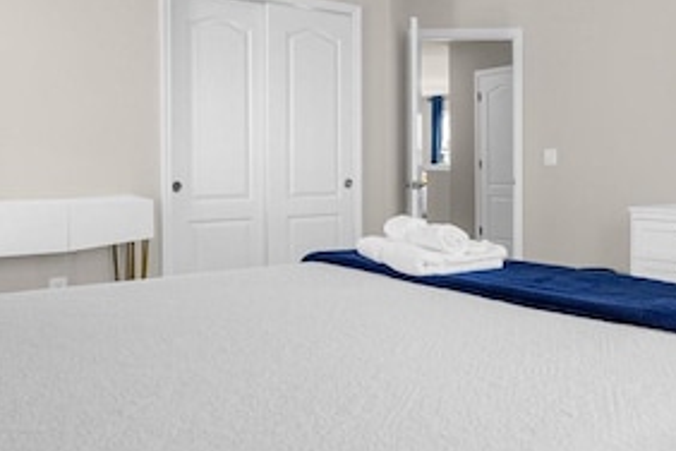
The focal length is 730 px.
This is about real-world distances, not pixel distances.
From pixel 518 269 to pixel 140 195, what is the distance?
2551 mm

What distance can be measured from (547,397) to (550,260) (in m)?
4.39

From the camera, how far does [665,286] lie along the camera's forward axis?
1933mm

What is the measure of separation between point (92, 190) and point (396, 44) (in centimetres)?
216

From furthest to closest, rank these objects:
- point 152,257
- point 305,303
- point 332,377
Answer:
1. point 152,257
2. point 305,303
3. point 332,377

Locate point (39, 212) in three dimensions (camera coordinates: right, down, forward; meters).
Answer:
(-1.26, -0.07, 3.59)

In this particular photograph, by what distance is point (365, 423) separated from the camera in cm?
107

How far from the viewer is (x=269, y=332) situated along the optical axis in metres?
1.68

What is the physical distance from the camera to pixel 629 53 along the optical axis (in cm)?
463

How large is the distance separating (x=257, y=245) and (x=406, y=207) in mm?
1174

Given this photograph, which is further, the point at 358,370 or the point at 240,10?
the point at 240,10

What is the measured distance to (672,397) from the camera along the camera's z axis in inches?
43.6

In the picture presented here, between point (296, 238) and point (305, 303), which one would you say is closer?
point (305, 303)

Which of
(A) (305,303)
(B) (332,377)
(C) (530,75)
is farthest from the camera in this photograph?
(C) (530,75)

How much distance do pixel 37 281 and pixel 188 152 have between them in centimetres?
101

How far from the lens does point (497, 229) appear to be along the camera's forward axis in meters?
6.63

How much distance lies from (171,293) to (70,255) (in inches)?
80.5

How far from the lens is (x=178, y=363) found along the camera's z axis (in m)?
1.47

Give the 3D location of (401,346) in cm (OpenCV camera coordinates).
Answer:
(13, 24, 147)

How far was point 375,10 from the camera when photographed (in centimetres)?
492

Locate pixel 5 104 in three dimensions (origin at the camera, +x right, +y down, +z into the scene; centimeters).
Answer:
(-155, -60, 396)

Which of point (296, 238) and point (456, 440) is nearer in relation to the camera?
point (456, 440)

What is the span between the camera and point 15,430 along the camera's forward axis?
1.14m
